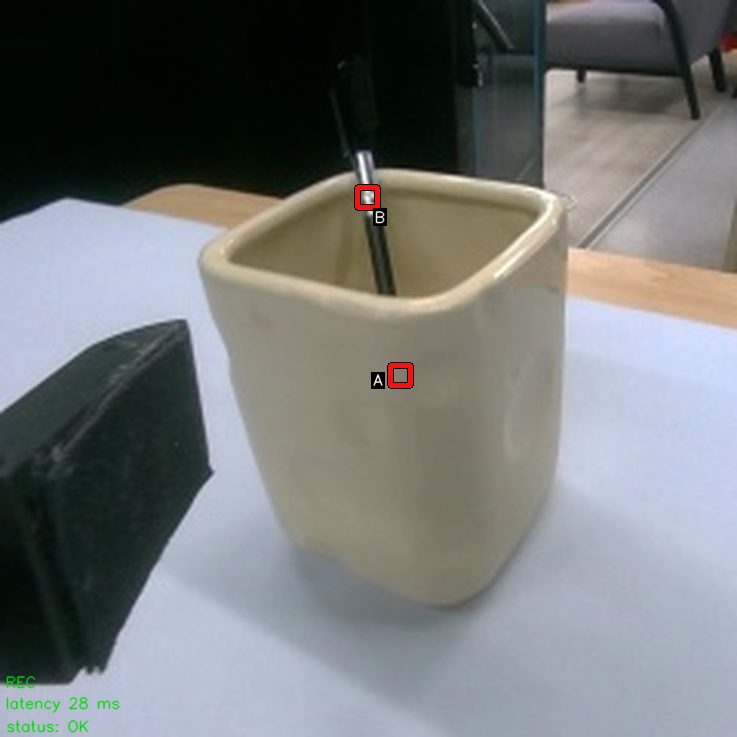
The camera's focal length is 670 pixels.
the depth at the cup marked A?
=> 0.15 metres
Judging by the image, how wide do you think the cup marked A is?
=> 0.10 metres
